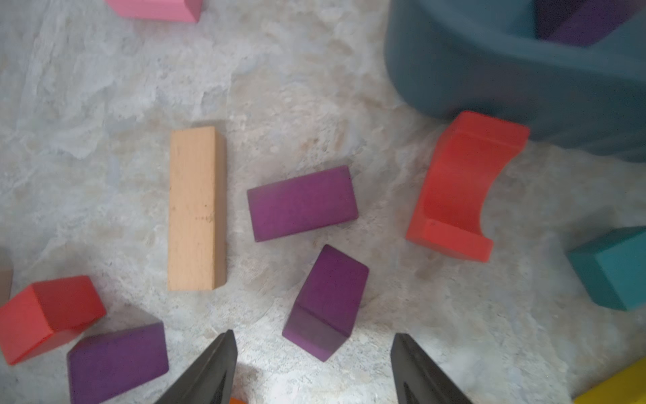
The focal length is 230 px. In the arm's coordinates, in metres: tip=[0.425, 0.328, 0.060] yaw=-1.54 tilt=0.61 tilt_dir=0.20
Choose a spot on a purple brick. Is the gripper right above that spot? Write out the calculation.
Purple brick: pixel (308, 202)
Where the gripper would land: (320, 328)
Gap right in the picture: about -0.008 m
Gap up in the picture: about 0.056 m
Picture right, in the arm's axes = (cos(yaw), sin(yaw)) = (cos(-1.54), sin(-1.54)) = (0.031, -1.000)
Picture up, in the arm's axes = (-sin(yaw), cos(yaw)) = (1.000, 0.031)
Move = gap right * picture right + gap up * picture up = -0.008 * (0.031, -1.000) + 0.056 * (1.000, 0.031) = (0.056, 0.010) m
Goal = tip + move = (0.425, 0.328) + (0.056, 0.010) = (0.481, 0.338) m
Length of the move = sqrt(0.056^2 + 0.010^2) = 0.057 m
Lined up (within 0.02 m)? 0.057 >= 0.02, so no
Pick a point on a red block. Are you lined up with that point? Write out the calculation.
Red block: pixel (57, 307)
Where the gripper would land: (320, 328)
Gap right in the picture: about -0.148 m
Gap up in the picture: about 0.002 m
Picture right, in the arm's axes = (cos(yaw), sin(yaw)) = (cos(-1.54), sin(-1.54)) = (0.031, -1.000)
Picture up, in the arm's axes = (-sin(yaw), cos(yaw)) = (1.000, 0.031)
Move = gap right * picture right + gap up * picture up = -0.148 * (0.031, -1.000) + 0.002 * (1.000, 0.031) = (-0.003, 0.148) m
Goal = tip + move = (0.425, 0.328) + (-0.003, 0.148) = (0.422, 0.476) m
Length of the move = sqrt((-0.003)^2 + 0.148^2) = 0.148 m
Lined up (within 0.02 m)? 0.148 >= 0.02, so no
